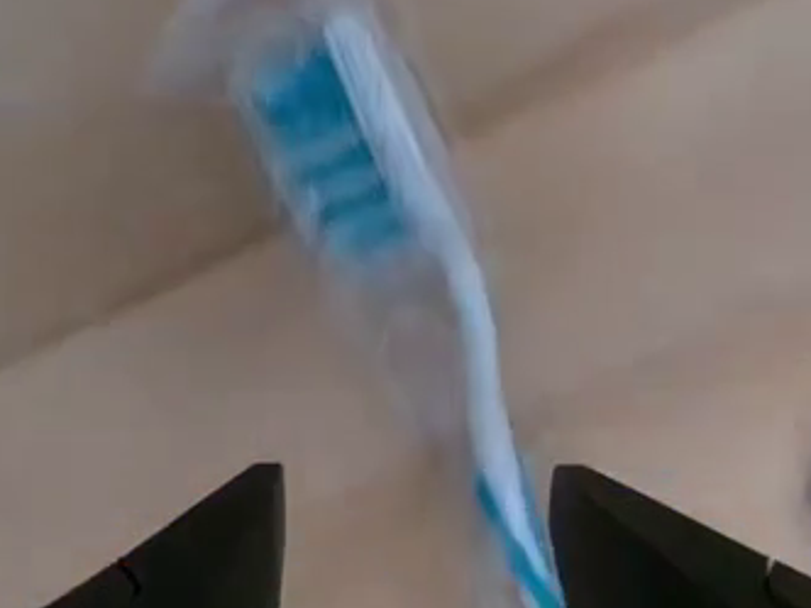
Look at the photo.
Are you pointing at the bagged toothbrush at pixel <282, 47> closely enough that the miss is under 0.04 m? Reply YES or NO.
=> NO.
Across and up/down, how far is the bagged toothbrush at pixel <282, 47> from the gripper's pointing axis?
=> Left 0.019 m; up 0.059 m.
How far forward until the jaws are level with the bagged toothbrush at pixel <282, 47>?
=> 0.013 m.
